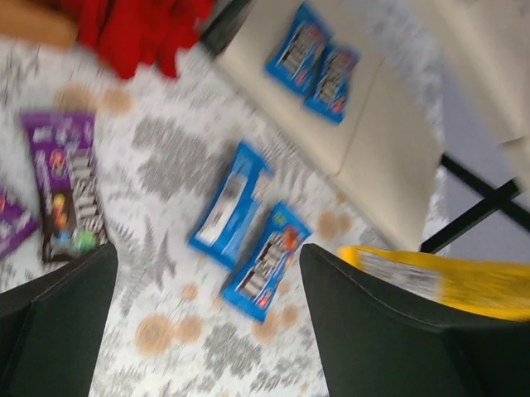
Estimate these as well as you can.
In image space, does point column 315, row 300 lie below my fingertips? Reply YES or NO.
YES.
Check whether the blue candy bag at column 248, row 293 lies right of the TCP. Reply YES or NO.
YES.
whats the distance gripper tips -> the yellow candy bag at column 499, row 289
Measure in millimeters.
157
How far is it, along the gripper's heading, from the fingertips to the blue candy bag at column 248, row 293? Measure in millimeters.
101
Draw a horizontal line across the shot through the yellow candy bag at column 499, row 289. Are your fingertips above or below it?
Above.
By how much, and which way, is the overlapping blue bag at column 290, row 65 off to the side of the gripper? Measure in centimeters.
right 9.4
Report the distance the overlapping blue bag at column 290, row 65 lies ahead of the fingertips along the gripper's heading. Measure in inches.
12.9
